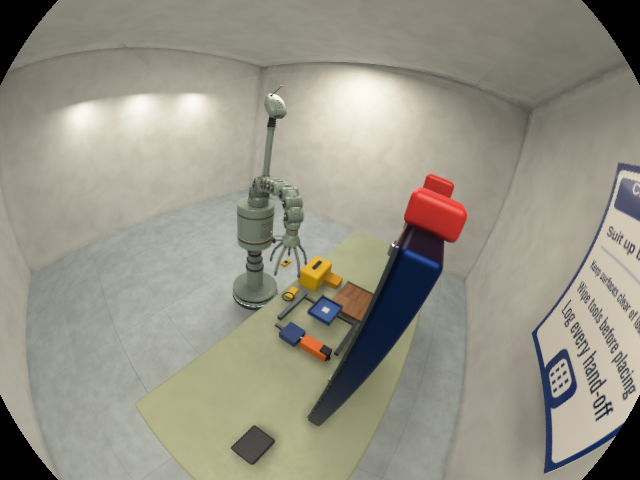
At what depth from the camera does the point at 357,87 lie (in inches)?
113.46

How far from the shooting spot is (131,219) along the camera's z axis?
105.69 inches

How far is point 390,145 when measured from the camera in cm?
302.0

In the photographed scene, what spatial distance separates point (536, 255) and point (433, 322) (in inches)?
55.98

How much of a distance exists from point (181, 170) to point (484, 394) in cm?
515.0

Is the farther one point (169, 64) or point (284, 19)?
point (169, 64)

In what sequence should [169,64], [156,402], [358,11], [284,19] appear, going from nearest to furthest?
[156,402]
[358,11]
[284,19]
[169,64]

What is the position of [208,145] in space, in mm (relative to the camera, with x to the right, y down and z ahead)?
(-2184, -1851, 3523)

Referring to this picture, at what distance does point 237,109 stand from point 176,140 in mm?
1476

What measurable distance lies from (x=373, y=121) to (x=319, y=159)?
1.227 m

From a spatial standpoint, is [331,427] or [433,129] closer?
[331,427]

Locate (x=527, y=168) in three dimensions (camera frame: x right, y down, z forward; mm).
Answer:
(2627, -905, 1689)

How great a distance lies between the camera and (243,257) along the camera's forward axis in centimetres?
268.8

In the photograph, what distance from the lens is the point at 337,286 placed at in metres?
1.383

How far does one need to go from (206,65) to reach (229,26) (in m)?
1.466

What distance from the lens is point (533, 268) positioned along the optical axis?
3.910ft

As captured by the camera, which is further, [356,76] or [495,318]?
[356,76]

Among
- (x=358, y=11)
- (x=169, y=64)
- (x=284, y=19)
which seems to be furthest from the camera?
(x=169, y=64)

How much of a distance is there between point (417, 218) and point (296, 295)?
111.6 centimetres

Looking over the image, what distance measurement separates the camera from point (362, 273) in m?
1.604

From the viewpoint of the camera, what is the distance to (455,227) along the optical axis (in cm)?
25.3

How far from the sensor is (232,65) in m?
2.962

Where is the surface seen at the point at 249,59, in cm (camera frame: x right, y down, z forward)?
(-138.2, -353.8, 298.5)
